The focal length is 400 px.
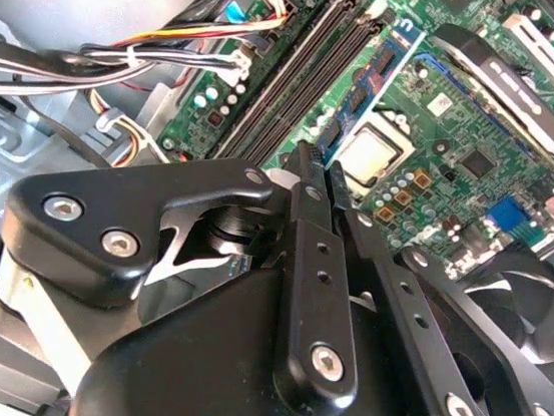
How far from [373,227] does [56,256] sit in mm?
91

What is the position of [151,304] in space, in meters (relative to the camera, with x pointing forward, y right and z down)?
(0.324, -0.101, 0.078)

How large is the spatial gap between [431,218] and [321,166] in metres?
0.176

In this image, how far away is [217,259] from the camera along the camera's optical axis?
0.113 m

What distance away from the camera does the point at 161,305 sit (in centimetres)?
33.1

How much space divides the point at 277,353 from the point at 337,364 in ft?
0.034

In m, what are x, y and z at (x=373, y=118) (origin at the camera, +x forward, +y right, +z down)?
(0.256, 0.063, -0.058)

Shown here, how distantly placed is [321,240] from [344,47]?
173 millimetres

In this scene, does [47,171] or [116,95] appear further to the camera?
[116,95]

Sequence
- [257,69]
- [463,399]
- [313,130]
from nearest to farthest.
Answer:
[463,399], [257,69], [313,130]

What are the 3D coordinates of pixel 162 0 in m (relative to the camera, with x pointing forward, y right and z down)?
(0.246, -0.072, -0.131)

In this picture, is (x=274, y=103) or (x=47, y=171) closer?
(x=47, y=171)

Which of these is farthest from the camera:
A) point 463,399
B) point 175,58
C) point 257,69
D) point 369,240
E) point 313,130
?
point 313,130

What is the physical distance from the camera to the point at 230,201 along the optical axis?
4.24 inches

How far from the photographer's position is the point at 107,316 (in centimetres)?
7.3

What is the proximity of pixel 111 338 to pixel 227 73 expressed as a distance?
0.182 meters

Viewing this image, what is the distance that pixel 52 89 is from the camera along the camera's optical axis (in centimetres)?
19.2

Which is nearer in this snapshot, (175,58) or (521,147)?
(175,58)

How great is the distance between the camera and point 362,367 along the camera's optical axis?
7.7cm

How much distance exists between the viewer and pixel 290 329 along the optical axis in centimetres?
7.0

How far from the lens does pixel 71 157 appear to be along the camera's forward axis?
21.5 centimetres

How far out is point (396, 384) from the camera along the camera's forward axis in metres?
0.077

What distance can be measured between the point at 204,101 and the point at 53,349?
20.5 centimetres
